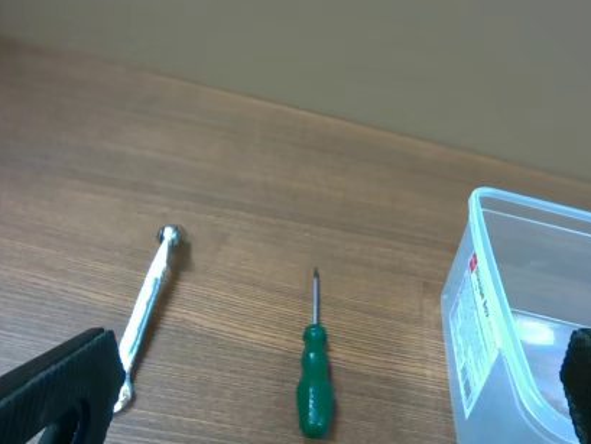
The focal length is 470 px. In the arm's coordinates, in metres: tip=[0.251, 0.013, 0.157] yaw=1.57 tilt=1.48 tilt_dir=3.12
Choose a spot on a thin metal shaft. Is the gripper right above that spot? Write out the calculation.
Thin metal shaft: pixel (314, 278)
Where the gripper would land: below the picture
Gap right in the picture ≈ 0.017 m
Gap up in the picture ≈ 0.204 m
Picture right, in the arm's axes = (cos(yaw), sin(yaw)) = (cos(1.57), sin(1.57)) = (0.001, 1.000)
Picture up, in the arm's axes = (-sin(yaw), cos(yaw)) = (-1.000, 0.001)
Move = gap right * picture right + gap up * picture up = 0.017 * (0.001, 1.000) + 0.204 * (-1.000, 0.001) = (-0.204, 0.017) m
New position = tip + move = (0.251, 0.013) + (-0.204, 0.017) = (0.047, 0.030) m
Distance to move = sqrt((-0.204)^2 + 0.017^2) = 0.205 m
Lined up (within 0.02 m)? 0.205 >= 0.02, so no
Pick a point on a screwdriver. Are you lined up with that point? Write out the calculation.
Screwdriver: pixel (314, 386)
Where the gripper would land: below the picture
Gap right in the picture ≈ 0.020 m
Gap up in the picture ≈ 0.101 m
Picture right, in the arm's axes = (cos(yaw), sin(yaw)) = (cos(1.57), sin(1.57)) = (0.001, 1.000)
Picture up, in the arm's axes = (-sin(yaw), cos(yaw)) = (-1.000, 0.001)
Move = gap right * picture right + gap up * picture up = 0.020 * (0.001, 1.000) + 0.101 * (-1.000, 0.001) = (-0.101, 0.020) m
New position = tip + move = (0.251, 0.013) + (-0.101, 0.020) = (0.150, 0.033) m
Distance to move = sqrt((-0.101)^2 + 0.020^2) = 0.103 m
Lined up (within 0.02 m)? 0.103 >= 0.02, so no
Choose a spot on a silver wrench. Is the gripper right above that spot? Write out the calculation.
Silver wrench: pixel (174, 235)
Where the gripper would land: below the picture
Gap right in the picture ≈ -0.089 m
Gap up in the picture ≈ 0.205 m
Picture right, in the arm's axes = (cos(yaw), sin(yaw)) = (cos(1.57), sin(1.57)) = (0.001, 1.000)
Picture up, in the arm's axes = (-sin(yaw), cos(yaw)) = (-1.000, 0.001)
Move = gap right * picture right + gap up * picture up = -0.089 * (0.001, 1.000) + 0.205 * (-1.000, 0.001) = (-0.205, -0.089) m
New position = tip + move = (0.251, 0.013) + (-0.205, -0.089) = (0.046, -0.076) m
Distance to move = sqrt((-0.205)^2 + (-0.089)^2) = 0.223 m
Lined up (within 0.02 m)? 0.223 >= 0.02, so no
